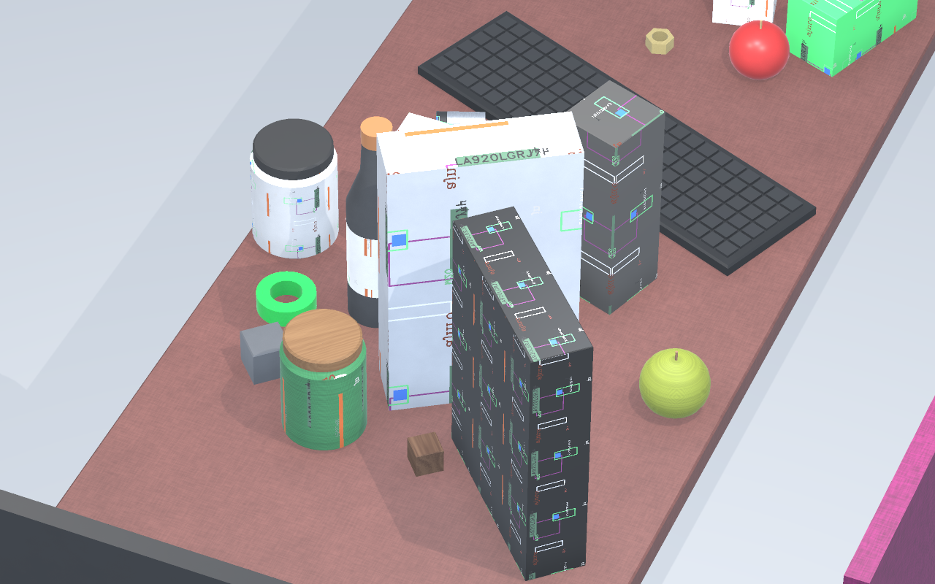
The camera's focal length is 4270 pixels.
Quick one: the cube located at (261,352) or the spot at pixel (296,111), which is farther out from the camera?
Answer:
The spot at pixel (296,111)
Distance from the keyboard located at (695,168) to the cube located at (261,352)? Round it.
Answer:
0.5 metres
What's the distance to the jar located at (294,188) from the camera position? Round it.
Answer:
4.1 metres
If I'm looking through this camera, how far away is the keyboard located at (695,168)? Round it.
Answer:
4.3 metres
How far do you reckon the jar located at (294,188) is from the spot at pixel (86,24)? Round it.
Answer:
1.4 metres
